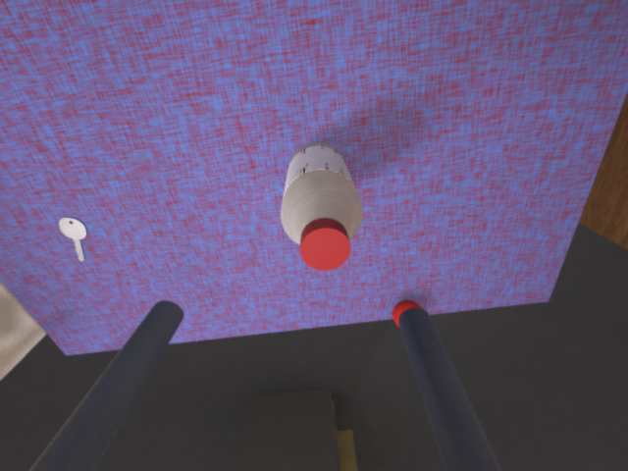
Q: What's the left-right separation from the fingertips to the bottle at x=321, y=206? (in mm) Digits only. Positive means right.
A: 12
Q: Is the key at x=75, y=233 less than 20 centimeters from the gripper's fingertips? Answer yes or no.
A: No.
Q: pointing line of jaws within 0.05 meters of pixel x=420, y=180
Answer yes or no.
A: No.
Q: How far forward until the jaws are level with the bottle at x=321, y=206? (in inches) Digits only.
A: 3.3
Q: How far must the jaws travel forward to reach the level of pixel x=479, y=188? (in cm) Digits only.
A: 22.0
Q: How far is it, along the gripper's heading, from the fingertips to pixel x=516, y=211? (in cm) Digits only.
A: 22.4
